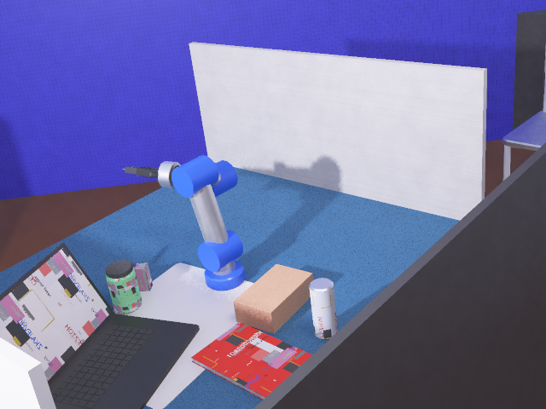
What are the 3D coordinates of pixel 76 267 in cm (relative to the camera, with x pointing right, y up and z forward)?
(-47.0, -15.2, 167.2)

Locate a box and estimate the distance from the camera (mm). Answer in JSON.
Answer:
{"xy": [273, 298], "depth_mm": 1613}

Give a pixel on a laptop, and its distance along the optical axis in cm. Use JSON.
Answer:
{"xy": [88, 337], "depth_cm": 162.8}

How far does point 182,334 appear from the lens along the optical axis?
160.9 centimetres

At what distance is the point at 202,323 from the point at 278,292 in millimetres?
198

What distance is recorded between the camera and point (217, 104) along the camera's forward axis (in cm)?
241.6

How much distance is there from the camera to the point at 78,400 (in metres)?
1.44

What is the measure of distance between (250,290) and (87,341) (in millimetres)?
395

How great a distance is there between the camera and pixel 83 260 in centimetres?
200.9

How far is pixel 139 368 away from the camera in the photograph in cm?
151.6

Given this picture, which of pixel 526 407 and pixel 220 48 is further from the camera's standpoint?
pixel 220 48

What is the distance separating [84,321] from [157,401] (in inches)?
12.43

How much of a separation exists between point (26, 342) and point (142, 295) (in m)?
0.37

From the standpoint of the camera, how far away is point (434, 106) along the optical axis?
1.86 meters

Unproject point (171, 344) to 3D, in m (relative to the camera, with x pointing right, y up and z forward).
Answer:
(-0.228, -0.317, 1.579)

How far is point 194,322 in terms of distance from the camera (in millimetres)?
1667

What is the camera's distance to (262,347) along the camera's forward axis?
1.53 metres

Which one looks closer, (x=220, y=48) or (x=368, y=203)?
(x=368, y=203)

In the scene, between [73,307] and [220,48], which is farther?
[220,48]
